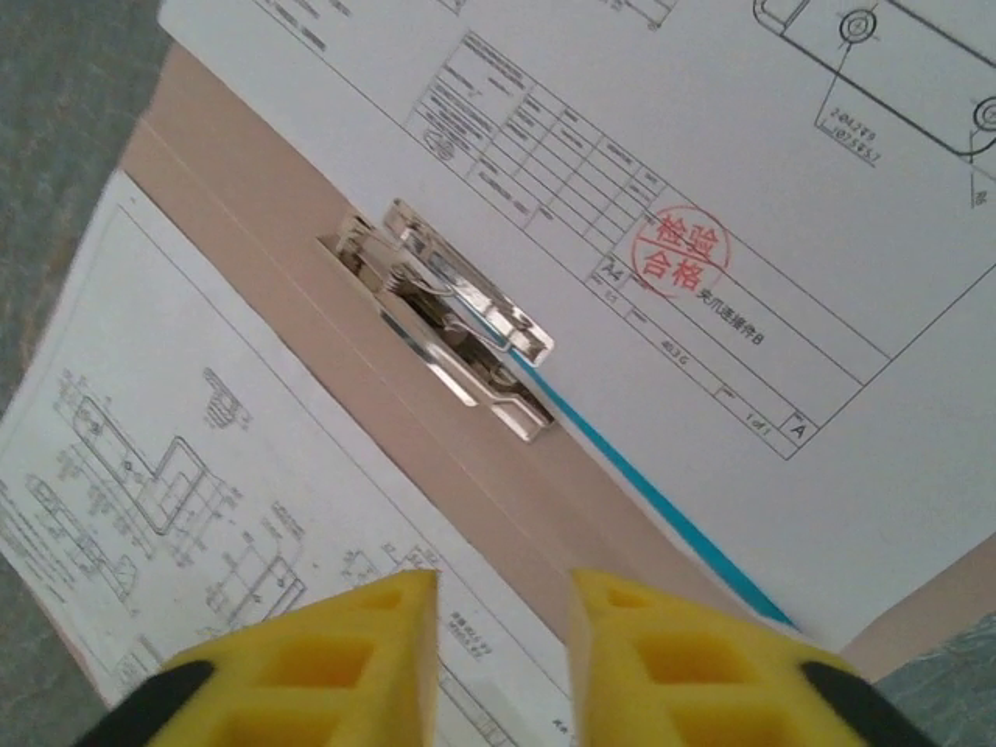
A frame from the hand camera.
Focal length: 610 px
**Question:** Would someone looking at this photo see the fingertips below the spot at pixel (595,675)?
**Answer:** no

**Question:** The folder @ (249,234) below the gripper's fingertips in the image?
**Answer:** no

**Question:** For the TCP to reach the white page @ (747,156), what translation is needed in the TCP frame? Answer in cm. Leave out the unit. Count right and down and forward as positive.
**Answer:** [6.1, -5.4, 9.3]

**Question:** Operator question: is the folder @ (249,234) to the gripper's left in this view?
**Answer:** yes

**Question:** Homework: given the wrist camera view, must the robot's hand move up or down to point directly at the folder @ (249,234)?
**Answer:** up

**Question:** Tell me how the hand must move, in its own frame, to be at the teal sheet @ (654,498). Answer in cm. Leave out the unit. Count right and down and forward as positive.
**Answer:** [4.2, 3.6, 7.0]

